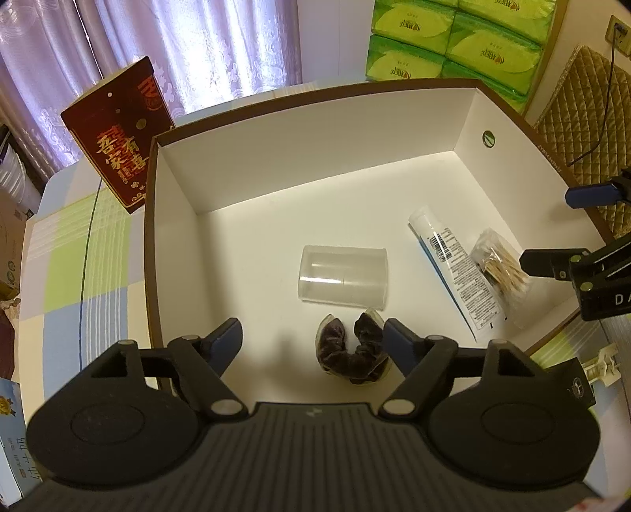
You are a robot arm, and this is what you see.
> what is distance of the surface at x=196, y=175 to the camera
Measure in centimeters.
25.9 cm
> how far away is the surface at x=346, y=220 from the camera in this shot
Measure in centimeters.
29.9 cm
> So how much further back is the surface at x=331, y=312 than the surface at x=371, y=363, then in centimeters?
5.1 cm
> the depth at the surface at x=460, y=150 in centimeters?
33.2 cm
